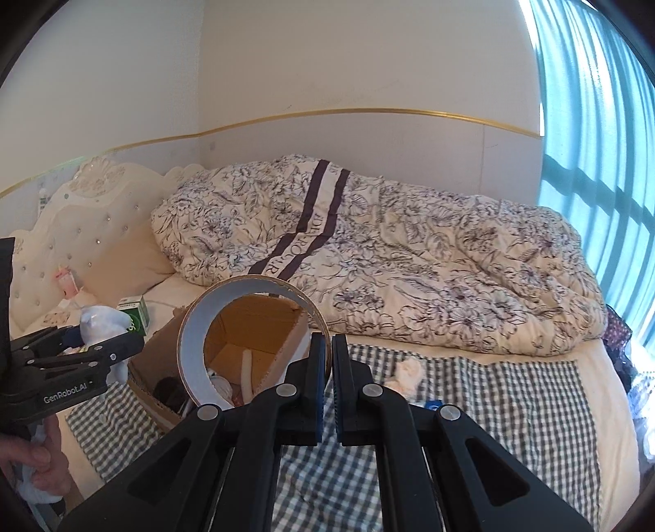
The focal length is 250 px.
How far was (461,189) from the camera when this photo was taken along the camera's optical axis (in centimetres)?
100.1

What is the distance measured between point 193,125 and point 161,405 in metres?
1.742

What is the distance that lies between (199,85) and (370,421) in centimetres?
198.3

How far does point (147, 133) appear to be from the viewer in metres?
1.023

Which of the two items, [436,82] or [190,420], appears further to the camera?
[436,82]

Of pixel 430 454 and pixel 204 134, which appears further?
pixel 204 134

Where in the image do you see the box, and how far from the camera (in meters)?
(152, 368), 0.323 meters

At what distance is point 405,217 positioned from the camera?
771mm

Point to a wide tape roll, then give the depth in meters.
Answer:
[193,348], 0.126 meters

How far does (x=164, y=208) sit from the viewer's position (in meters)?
0.796

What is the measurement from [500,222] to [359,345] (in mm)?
548

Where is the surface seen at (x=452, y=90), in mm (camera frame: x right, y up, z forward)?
(563, 829, 807)

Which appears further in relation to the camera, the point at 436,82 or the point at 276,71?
the point at 276,71

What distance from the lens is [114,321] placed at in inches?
5.87

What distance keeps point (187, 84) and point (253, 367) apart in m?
1.794

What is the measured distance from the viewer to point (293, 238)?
78.8 centimetres

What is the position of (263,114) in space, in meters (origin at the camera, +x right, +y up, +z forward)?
(-0.360, 0.901, 1.185)

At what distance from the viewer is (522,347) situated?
0.402 meters

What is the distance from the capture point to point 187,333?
0.124 m

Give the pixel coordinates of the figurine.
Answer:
(98, 323)
